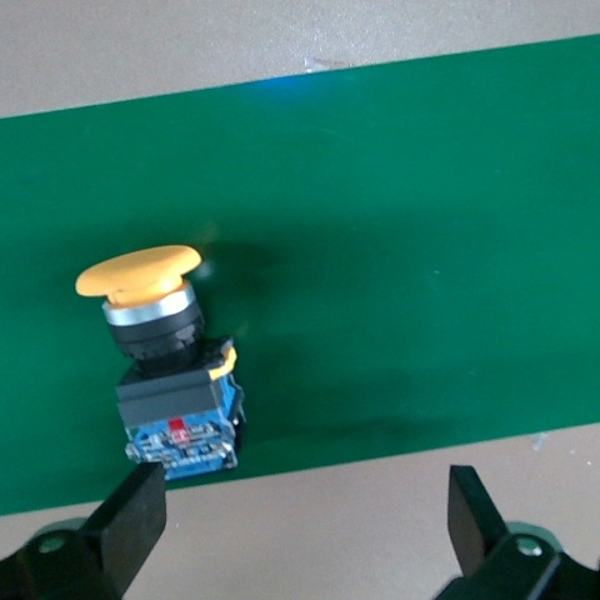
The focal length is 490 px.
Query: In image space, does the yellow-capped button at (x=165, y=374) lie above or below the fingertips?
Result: In the image, the yellow-capped button at (x=165, y=374) is above the fingertips.
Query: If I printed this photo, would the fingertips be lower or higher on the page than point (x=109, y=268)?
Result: The fingertips are lower in the photo.
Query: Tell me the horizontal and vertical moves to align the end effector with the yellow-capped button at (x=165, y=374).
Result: 4.3 centimeters left and 4.0 centimeters up.
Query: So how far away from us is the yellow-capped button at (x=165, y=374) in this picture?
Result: It's roughly 14.6 centimeters from the lens.
